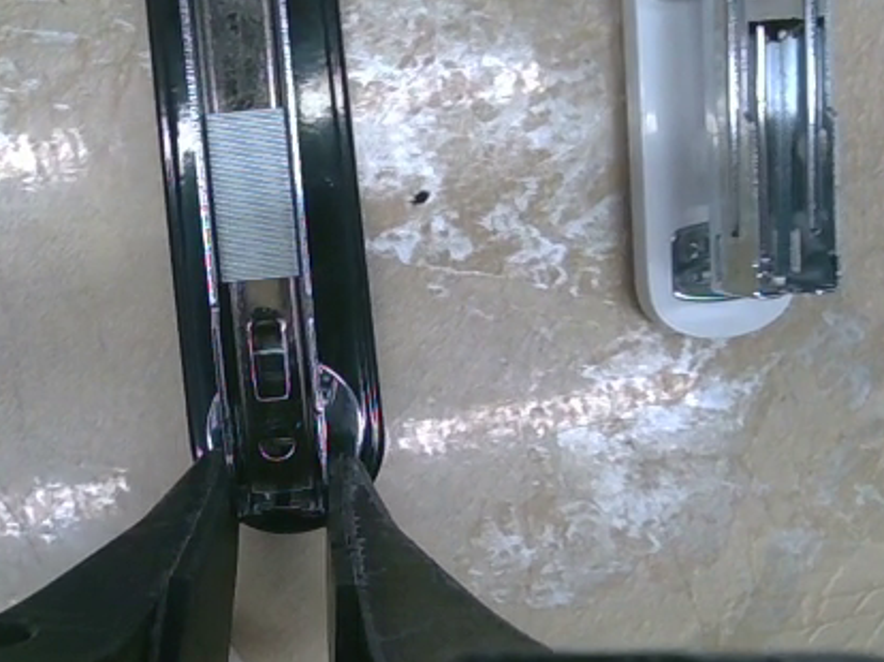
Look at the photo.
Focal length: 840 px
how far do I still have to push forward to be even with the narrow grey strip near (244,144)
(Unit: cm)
4.3cm more.

